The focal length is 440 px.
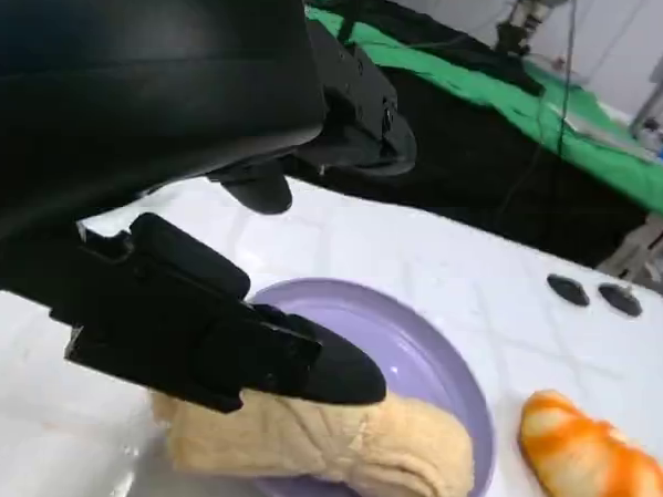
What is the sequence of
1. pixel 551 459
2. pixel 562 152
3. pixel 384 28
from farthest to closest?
1. pixel 384 28
2. pixel 562 152
3. pixel 551 459

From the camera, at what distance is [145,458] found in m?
0.237

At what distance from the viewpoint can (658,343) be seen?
0.508m

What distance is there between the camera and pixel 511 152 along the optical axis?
32.87 inches

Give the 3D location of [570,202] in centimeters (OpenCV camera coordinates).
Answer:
(47.6, -9.3, 86.1)

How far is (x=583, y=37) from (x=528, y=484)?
188.4 cm

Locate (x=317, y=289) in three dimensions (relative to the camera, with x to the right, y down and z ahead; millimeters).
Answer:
(-12, 34, 363)

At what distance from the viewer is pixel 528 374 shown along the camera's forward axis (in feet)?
1.285

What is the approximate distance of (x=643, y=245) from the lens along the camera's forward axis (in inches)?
34.58

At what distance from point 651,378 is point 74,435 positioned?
51.8cm

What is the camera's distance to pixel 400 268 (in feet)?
1.522

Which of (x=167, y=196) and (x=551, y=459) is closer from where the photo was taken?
(x=551, y=459)

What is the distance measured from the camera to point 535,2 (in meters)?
1.057

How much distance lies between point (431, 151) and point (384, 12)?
1.358 feet

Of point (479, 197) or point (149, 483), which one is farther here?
point (479, 197)

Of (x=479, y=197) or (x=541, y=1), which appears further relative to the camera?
(x=541, y=1)

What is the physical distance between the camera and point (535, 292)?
1.681ft

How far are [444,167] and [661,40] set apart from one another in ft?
4.679

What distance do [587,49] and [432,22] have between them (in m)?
0.974

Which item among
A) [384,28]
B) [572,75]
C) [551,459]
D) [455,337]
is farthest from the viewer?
[572,75]

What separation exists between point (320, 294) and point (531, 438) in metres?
0.192

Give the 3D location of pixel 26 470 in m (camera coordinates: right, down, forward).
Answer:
(-0.152, 0.111, 0.215)

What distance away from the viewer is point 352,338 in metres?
0.343
